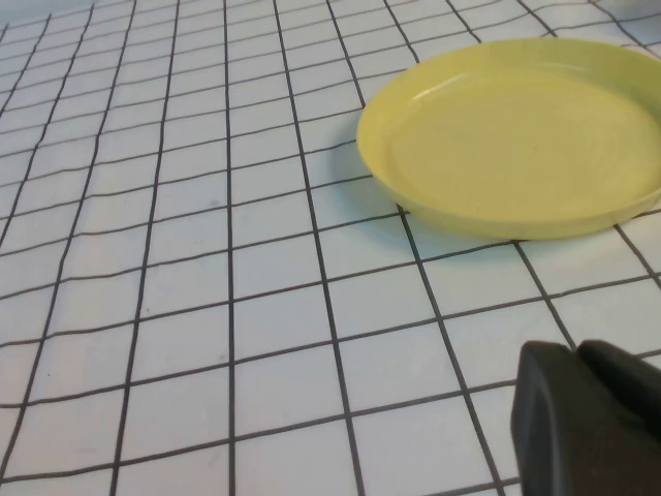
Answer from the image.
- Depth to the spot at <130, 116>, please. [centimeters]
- Around 46.0 centimeters.
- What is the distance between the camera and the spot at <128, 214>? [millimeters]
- Around 372 millimeters.
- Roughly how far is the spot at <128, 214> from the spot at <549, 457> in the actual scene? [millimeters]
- Around 332 millimeters.
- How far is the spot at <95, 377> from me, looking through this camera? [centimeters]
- Around 28.4 centimeters.
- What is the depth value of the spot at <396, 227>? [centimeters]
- Around 32.0 centimeters.
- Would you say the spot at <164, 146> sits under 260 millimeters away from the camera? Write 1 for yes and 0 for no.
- 0
